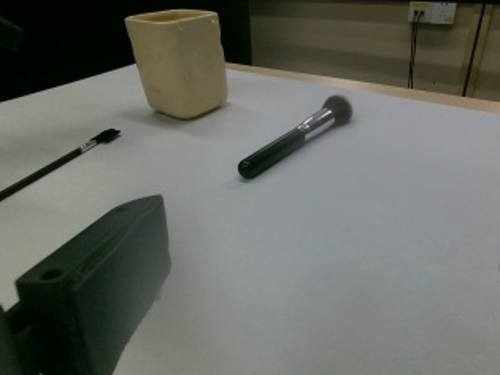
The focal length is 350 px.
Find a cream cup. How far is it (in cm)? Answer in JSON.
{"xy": [178, 64], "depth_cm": 36.9}
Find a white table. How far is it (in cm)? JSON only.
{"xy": [411, 232], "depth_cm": 23.6}
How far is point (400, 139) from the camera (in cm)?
35.1
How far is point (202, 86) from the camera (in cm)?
39.8
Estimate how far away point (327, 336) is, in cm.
17.5
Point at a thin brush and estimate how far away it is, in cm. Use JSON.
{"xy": [43, 170], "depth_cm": 31.8}
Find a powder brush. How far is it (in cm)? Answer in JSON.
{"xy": [296, 139], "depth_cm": 33.1}
